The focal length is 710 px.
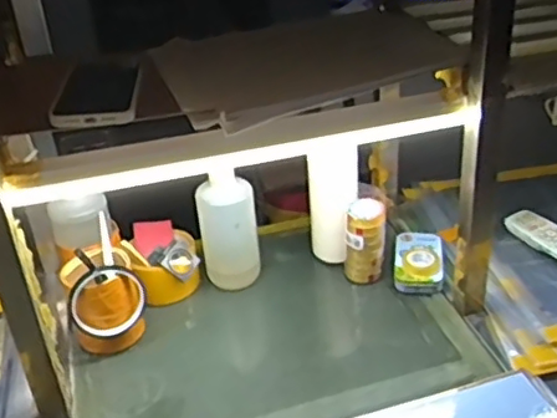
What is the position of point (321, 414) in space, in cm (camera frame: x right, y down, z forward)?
(4.6, 22.2, 76.4)

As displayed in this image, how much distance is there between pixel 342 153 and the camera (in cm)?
93.3

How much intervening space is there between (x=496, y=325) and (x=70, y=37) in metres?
1.17

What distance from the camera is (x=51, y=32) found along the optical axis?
5.282 feet

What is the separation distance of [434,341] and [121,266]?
38.7 cm

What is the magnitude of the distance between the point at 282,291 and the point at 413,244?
196mm

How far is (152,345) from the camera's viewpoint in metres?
0.93

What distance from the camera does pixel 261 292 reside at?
952mm

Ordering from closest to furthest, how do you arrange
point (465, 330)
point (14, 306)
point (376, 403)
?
point (14, 306)
point (376, 403)
point (465, 330)

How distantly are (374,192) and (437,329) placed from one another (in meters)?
0.20

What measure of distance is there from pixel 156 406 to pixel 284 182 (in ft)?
1.22

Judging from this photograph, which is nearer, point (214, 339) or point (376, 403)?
point (376, 403)

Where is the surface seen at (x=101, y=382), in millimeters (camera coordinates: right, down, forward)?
(-206, 202, 831)

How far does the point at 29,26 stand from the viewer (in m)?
1.60

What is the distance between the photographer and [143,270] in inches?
35.75

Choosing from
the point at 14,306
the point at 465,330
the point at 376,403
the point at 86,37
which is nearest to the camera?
the point at 14,306

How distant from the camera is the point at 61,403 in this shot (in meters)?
0.75

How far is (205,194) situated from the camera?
0.90 metres

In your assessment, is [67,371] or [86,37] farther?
[86,37]

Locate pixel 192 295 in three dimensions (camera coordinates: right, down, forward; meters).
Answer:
(-0.116, 0.116, 0.951)

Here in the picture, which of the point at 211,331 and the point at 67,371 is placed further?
the point at 211,331

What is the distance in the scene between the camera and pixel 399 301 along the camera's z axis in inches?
37.23

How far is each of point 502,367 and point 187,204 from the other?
1.475 feet
